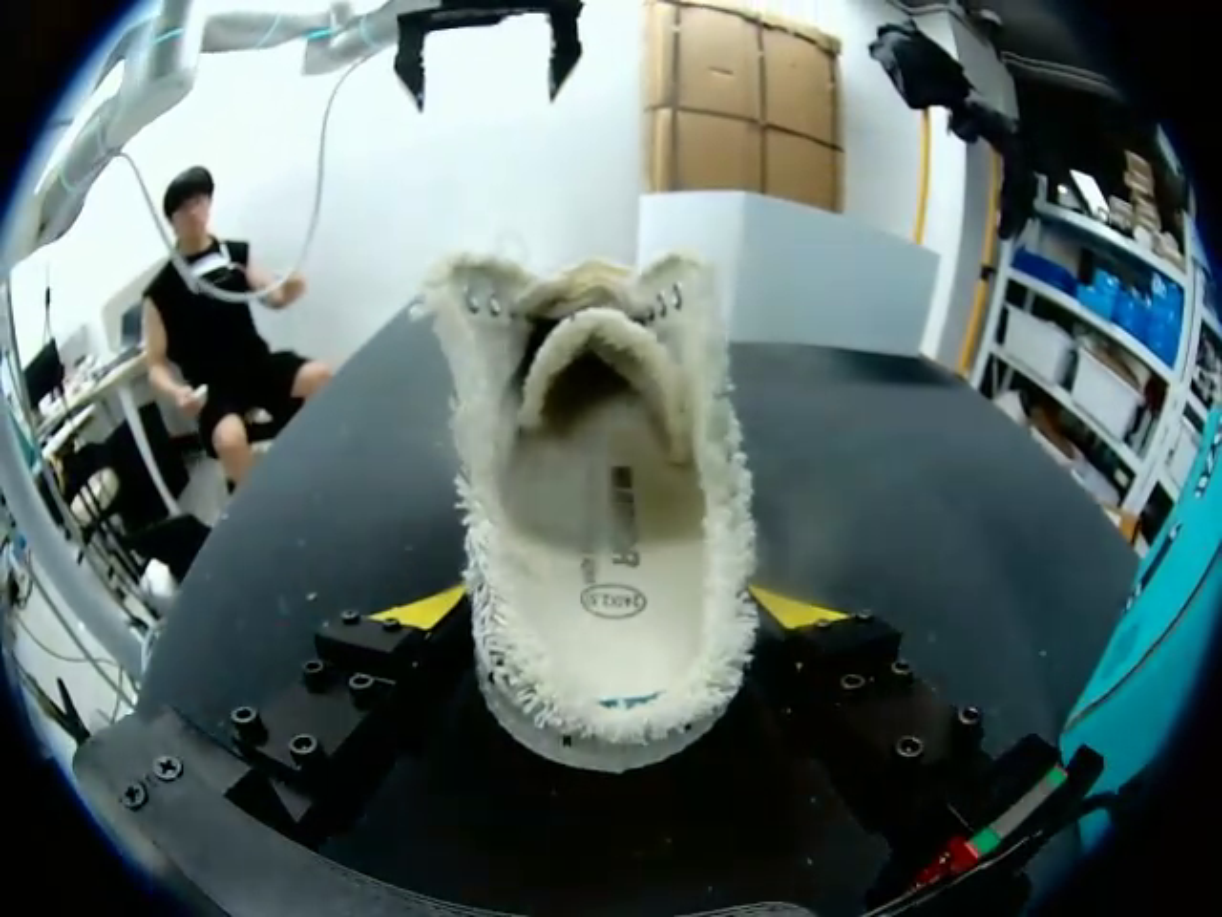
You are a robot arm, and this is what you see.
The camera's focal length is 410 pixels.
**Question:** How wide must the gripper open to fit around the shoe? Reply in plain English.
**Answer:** My estimate is 73 mm.

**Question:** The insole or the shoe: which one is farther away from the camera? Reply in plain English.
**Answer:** I think the shoe.

